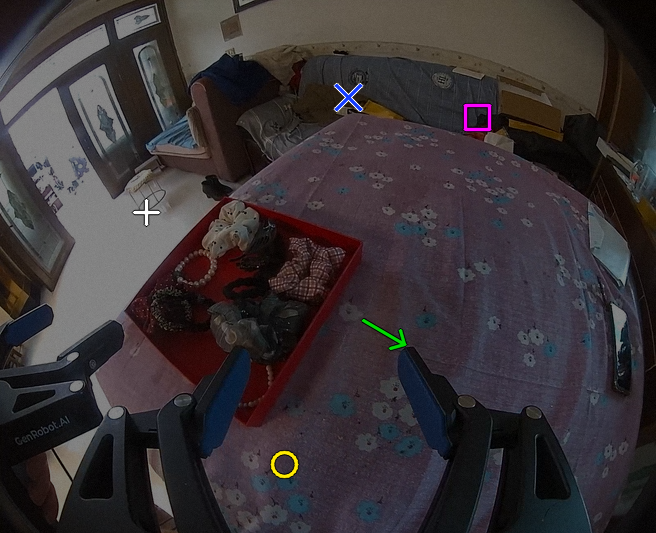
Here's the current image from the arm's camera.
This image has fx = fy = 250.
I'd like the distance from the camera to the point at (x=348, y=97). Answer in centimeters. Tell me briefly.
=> 134.8 centimeters, roughly.
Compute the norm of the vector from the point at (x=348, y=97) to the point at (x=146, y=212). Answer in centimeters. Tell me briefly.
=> Best guess: 200.8 centimeters.
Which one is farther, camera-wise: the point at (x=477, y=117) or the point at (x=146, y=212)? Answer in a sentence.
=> The point at (x=146, y=212) is more distant.
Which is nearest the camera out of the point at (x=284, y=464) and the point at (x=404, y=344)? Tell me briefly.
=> the point at (x=284, y=464)
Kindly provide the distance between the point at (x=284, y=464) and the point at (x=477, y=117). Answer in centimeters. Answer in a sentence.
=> The distance is about 168.3 centimeters.
